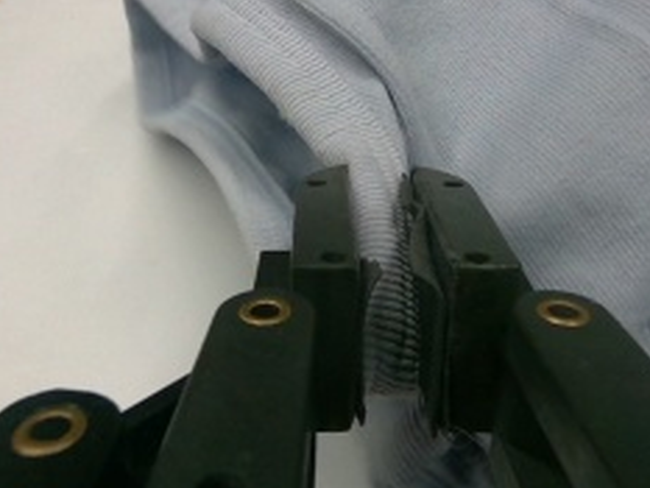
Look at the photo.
1. Let me know the depth of point (419,4). Use m. Tell me briefly.
Roughly 0.153 m from the viewpoint.
2. Which is further off, point (590,227) or point (559,425)? Tell me briefly.
The farther one is point (590,227).
3. Length of the straight line joining point (570,18) and point (606,71)? Use m. Tell me briefly.
My estimate is 0.018 m.
4. nearer the camera? point (570,18) or point (562,296)
Tell me briefly.
Point (562,296) is closer to the camera.
5. How far is point (495,316) from me, looking through this camera? Use m. Tell me briefly.
Roughly 0.082 m.
6. Need depth of point (606,71) from the camera. Use m. Tell me briefly.
Somewhere near 0.145 m.
